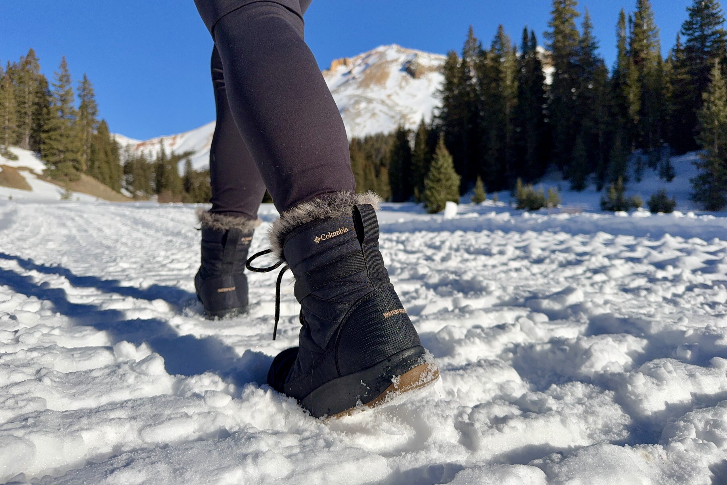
The boot lace loop at 276,283 is at a depth of 61.0 centimetres.
The photo places the black snow boot at 344,310 at a depth of 55.2 centimetres.
The spot at pixel 312,257 and the black snow boot at 344,310 are 7.2 centimetres apart.
Looking through the camera, the spot at pixel 313,241 is about 55.0 centimetres away.
